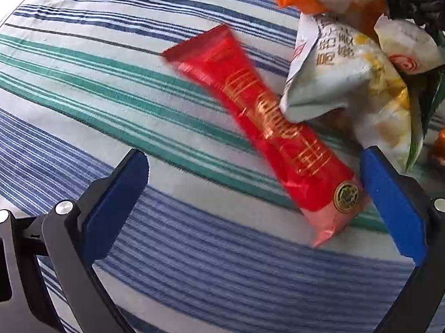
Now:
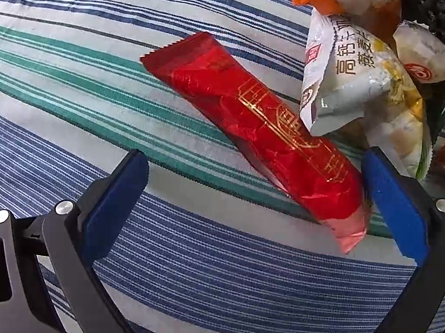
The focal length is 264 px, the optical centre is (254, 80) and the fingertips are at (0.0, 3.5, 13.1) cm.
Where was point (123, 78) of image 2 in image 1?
[125, 81]
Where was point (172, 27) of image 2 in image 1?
[172, 35]
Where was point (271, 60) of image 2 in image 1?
[262, 62]
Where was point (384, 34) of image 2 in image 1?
[368, 29]
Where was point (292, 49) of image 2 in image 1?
[283, 51]
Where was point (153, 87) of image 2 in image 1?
[152, 87]
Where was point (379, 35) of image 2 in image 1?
[364, 31]
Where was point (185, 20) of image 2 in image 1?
[184, 28]
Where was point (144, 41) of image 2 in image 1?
[146, 48]
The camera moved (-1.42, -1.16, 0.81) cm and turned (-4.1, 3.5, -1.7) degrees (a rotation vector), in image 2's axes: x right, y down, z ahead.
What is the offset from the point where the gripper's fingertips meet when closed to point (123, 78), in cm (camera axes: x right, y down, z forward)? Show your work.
Same point in image 1: (125, 81)
Lens distortion: noticeable, but triangulation still works here
Without the rotation = (125, 81) rotated by (4.1, -3.5, 1.7) degrees = (104, 58)
Parallax in y = 58 - 78 = -20 px
Pixels from centre = 58 - 80 = -22 px
Depth = (focal length * move down - pixels from centre * move ahead) / parallax = (264 * (-1.16) - (-22) * 0.81) / (-20) = (-306.24 - (-17.82)) / (-20) = -288.42 / (-20) = 14.4 cm
Right of the camera: about -7.9 cm
Down from the camera: about -0.1 cm
Offset = (right, down, depth) - fingertips = (-7.9, -0.1, 14.4) - (0.0, 3.5, 13.1) = (-7.9, -3.6, 1.3) cm
Would the fingertips close on that exact spot? no
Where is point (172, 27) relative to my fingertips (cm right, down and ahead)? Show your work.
Same point in image 1: (172, 35)
Lens distortion: small
Without the rotation = (172, 35) rotated by (4.1, -3.5, 1.7) degrees = (154, 11)
Parallax in x = 154 - 172 = -18 px
Pixels from centre = 154 - 254 = -100 px
Depth = (focal length * move right - pixels from centre * move ahead) / parallax = (264 * (-1.42) - (-100) * 0.81) / (-18) = (-374.88 - (-81)) / (-18) = -293.88 / (-18) = 16.3 cm
Right of the camera: about -5.3 cm
Down from the camera: about -3.4 cm
Offset = (right, down, depth) - fingertips = (-5.3, -3.4, 16.3) - (0.0, 3.5, 13.1) = (-5.3, -6.9, 3.2) cm
Would the fingertips close on that exact spot? no
